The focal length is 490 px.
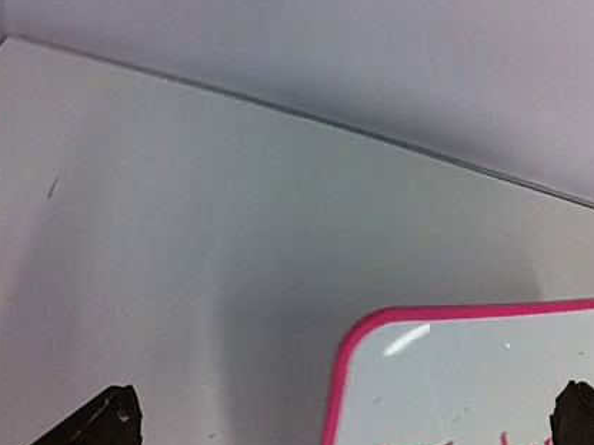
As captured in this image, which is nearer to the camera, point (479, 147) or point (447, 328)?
point (447, 328)

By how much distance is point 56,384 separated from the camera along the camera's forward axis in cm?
32.9

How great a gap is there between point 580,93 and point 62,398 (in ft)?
2.15

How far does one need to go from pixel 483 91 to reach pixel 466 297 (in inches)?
10.22

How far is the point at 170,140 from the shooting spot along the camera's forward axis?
19.14 inches

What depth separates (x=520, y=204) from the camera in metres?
0.61

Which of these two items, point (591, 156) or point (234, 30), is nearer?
point (234, 30)

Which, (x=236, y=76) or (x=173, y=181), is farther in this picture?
(x=236, y=76)

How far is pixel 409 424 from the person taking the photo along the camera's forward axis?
0.22m

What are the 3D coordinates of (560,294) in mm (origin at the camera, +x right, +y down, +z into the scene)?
(325, 97, 543)

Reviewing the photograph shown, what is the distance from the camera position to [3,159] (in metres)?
0.41

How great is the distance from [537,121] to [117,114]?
526mm

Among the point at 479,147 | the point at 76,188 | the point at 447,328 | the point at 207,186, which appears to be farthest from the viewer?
the point at 479,147

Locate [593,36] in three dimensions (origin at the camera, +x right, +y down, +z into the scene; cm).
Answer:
(34.7, -21.4, 46.7)

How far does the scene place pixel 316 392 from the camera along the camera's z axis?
0.39m

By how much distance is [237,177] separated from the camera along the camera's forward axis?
1.607 feet

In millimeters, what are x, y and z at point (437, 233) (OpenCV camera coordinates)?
(158, 13, 533)

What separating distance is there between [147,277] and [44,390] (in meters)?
0.13

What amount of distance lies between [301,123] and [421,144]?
0.19 meters

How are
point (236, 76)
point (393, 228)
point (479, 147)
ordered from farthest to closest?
point (479, 147), point (236, 76), point (393, 228)

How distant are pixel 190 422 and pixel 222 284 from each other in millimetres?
125

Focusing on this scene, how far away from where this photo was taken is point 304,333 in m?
0.42

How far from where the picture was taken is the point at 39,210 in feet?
1.31
